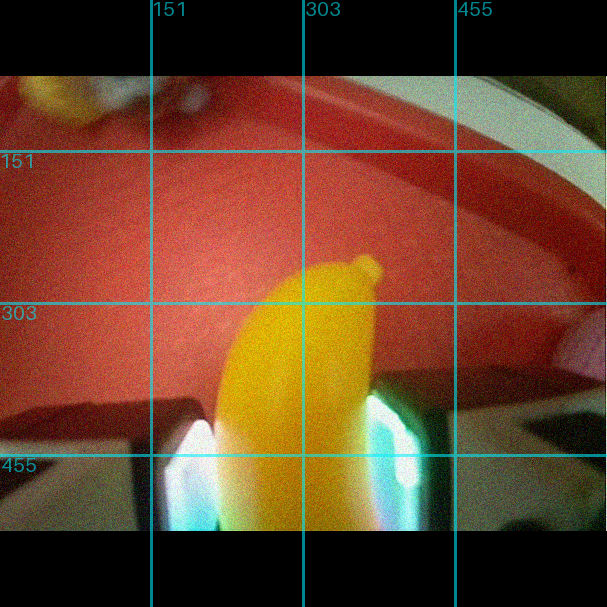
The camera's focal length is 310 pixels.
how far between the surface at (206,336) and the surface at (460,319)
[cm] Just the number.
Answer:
8.9
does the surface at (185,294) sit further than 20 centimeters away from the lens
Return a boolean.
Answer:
False
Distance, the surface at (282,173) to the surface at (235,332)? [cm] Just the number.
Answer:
6.1
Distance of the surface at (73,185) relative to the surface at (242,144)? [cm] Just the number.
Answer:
7.1
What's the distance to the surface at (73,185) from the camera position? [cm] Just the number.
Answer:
12.1
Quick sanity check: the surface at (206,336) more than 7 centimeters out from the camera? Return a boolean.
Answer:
True
